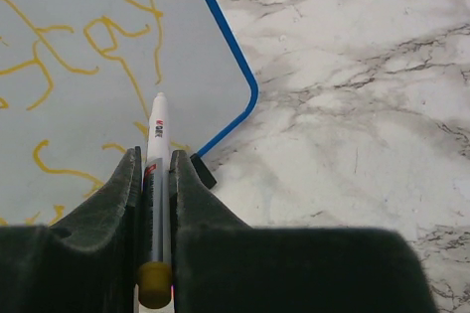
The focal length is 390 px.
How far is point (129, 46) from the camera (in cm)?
21.9
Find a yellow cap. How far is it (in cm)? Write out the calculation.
Pixel: (156, 274)
Endpoints: (155, 261), (155, 308)
Size in the image = 308 - 261 = 47 px
Physical size ≈ 1.0 cm
Distance from the camera = focal length · physical size / size in the image = 390 · 1.0 / 47 = 8.3 cm
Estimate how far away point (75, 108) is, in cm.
22.0
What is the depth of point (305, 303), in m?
0.031
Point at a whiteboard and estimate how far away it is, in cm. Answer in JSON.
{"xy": [32, 1], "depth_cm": 18.5}
